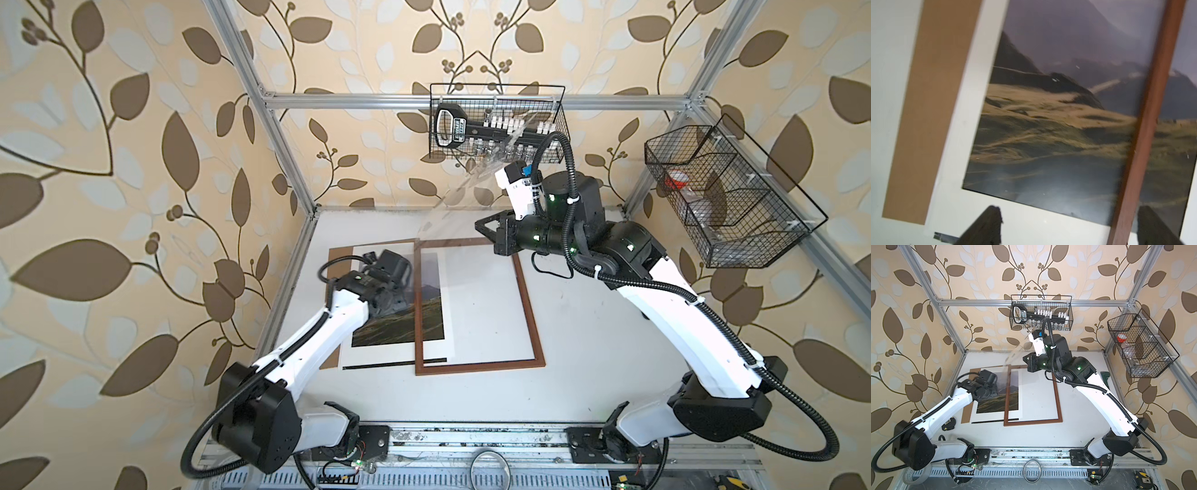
The 3D distance between the white mat at <964, 126> and the spot at <1111, 102> comes to 17.1 cm.
Of the brown backing board at <919, 84> and the spot at <1168, 21>, nearest the camera position is the spot at <1168, 21>.
The camera's distance to the white mat at <964, 126> comes out to 23.9 cm.
The camera depth at the spot at <980, 225> is 8.6 cm.
Measured from the camera, the closer of the spot at <1111, 169> and the spot at <902, 239> is the spot at <1111, 169>.
The image puts the spot at <1111, 102> at a depth of 21.0 cm.
